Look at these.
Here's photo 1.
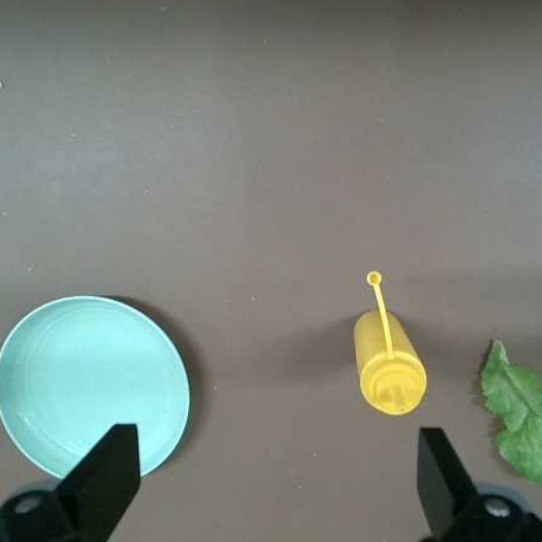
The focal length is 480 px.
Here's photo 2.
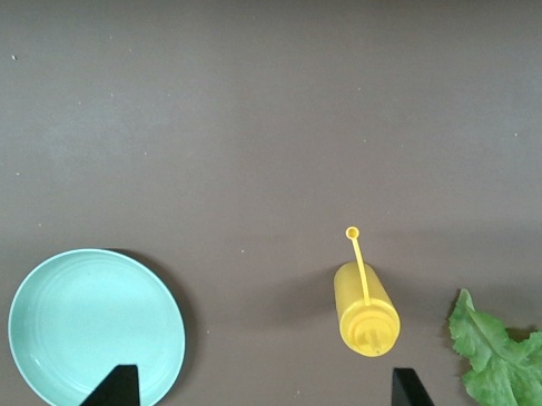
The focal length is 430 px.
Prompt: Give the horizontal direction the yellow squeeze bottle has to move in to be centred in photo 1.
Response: left

